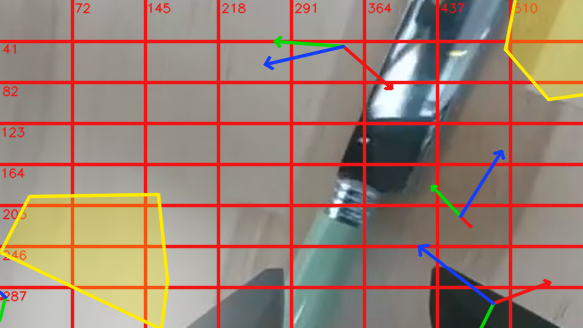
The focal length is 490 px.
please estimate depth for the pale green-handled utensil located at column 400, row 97 116 mm
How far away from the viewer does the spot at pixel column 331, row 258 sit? 124 mm
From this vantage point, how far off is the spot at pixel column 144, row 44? 122 mm
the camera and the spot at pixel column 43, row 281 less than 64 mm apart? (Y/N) N
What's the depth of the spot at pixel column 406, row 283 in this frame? 127 mm
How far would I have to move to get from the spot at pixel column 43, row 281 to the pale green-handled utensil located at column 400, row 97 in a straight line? 108 mm
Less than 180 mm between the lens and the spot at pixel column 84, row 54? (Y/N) Y
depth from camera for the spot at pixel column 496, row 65 114 mm
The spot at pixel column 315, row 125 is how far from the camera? 121 mm
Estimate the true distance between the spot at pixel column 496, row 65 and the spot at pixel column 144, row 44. 83 mm
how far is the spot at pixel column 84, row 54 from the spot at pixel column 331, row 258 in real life 78 mm
